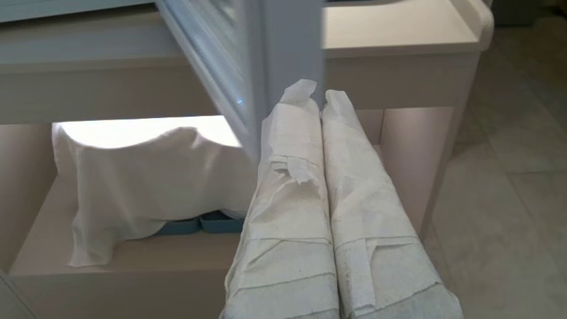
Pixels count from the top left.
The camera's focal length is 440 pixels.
What's the additional depth of pixel 63,242 compared with pixel 59,33? Measure in cm.
by 36 centimetres
What's the depth to pixel 501,167? Measure in cm.
159 centimetres, roughly.
Report the point-to-point distance between pixel 110,66 and pixel 468,40. Measure in cm.
They're about 45 centimetres apart.
So how far away from us is pixel 145,184 in this picture? Measure in cm.
The depth is 85 centimetres.
